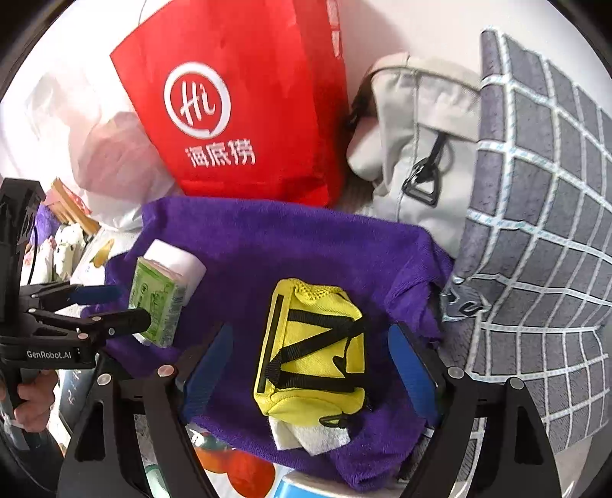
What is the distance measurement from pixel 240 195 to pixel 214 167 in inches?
1.79

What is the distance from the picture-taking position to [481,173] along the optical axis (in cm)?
10.2

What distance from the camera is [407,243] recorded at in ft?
0.621

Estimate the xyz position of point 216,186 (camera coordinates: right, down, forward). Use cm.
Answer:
(-11.5, -9.0, 25.9)

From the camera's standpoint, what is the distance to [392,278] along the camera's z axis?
19.0 cm

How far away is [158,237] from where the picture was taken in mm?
261

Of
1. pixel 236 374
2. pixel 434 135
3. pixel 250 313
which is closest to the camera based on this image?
pixel 434 135

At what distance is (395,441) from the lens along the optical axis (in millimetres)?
105

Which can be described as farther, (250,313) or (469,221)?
(250,313)

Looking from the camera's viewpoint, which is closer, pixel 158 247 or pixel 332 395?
pixel 332 395

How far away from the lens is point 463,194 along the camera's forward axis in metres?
0.152

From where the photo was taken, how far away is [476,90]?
4.00 inches

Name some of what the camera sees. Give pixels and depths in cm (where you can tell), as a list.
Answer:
- grey backpack (416, 153): 16.6 cm
- green pack (157, 302): 17.1 cm
- yellow pouch (312, 344): 15.1 cm
- grey checked cushion (542, 238)
- white cloth (314, 437): 12.0 cm

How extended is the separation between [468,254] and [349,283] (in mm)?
106

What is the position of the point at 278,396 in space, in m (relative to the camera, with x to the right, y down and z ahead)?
(-0.019, 0.080, 0.122)

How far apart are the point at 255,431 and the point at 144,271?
0.528 feet

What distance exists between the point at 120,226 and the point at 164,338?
0.788 ft

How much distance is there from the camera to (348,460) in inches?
4.09
